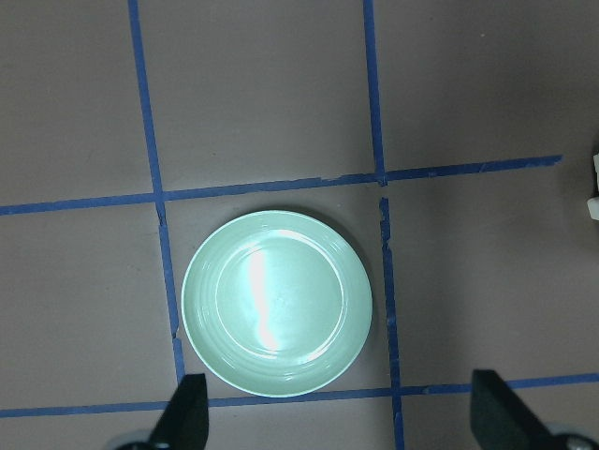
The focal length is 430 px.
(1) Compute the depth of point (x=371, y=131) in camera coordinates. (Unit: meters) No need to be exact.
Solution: Roughly 0.46m.
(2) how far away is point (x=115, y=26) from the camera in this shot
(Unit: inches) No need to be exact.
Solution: I'd say 18in.
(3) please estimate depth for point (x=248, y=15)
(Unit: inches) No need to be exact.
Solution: 18in, roughly.
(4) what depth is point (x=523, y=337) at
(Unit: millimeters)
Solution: About 475mm from the camera.
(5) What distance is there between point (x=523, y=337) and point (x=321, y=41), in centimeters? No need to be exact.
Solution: Straight line: 39cm.
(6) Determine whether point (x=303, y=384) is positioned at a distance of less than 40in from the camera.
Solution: yes
